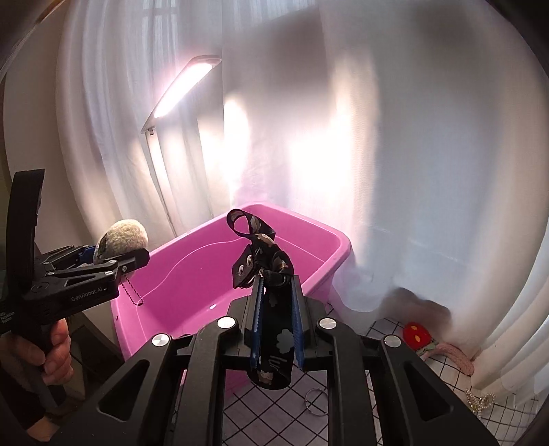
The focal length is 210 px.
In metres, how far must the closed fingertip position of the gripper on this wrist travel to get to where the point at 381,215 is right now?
0.173

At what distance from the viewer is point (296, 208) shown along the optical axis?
457 mm

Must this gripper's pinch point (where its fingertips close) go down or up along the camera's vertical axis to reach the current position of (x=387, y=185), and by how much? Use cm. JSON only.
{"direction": "up", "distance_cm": 9.1}

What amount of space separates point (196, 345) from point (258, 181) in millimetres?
383

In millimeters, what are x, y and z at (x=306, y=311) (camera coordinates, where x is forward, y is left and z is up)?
(87, -13, -34)

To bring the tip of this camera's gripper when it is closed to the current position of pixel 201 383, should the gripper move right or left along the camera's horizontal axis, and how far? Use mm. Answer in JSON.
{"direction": "left", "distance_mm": 22}

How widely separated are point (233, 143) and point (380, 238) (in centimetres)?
30.7

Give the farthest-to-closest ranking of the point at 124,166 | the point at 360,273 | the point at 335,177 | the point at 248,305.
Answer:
1. the point at 124,166
2. the point at 335,177
3. the point at 360,273
4. the point at 248,305

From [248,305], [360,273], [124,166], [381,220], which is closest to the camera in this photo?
[248,305]

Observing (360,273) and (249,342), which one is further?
(360,273)

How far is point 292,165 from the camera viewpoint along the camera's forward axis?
1.343 ft

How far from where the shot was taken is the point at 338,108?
22.6cm

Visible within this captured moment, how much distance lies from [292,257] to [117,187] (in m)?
0.517

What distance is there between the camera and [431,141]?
20.7 centimetres

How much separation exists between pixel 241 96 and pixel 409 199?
1.084 ft

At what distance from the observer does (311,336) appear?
73 mm

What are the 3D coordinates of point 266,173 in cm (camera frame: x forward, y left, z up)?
(41.0, 1.9, 11.9)

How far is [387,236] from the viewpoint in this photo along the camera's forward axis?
0.248 meters

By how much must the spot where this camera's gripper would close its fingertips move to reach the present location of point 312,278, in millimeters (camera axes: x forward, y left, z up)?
(129, -44, -20)

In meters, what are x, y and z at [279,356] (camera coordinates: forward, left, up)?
(0.087, -0.002, -0.058)

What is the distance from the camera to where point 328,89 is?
10.44 inches

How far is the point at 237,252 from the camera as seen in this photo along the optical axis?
0.462 metres

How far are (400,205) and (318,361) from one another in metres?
0.246

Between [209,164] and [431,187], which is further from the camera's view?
[209,164]

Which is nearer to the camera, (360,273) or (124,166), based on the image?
(360,273)

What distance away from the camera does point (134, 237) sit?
169 millimetres

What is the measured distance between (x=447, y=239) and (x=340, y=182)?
0.647 feet
